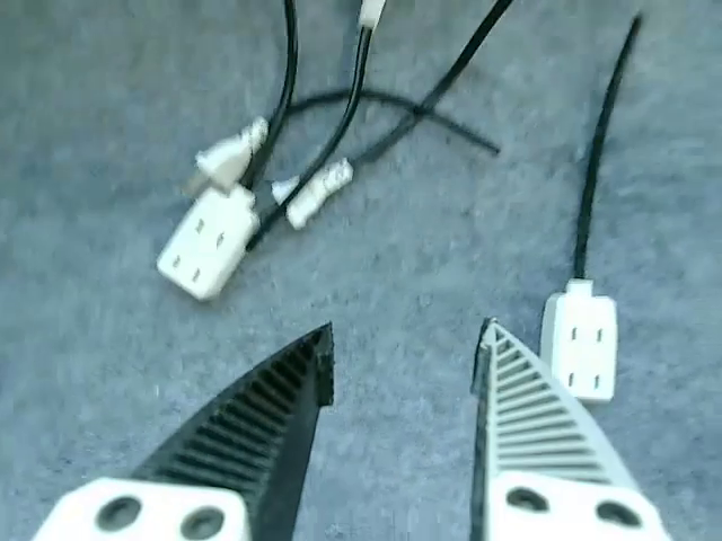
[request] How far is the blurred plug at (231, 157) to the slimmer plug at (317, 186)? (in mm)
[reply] 44
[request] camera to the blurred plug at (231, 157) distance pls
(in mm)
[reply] 252
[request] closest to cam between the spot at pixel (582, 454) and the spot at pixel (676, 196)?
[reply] spot at pixel (582, 454)
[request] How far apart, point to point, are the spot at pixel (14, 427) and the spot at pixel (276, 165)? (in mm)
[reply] 205
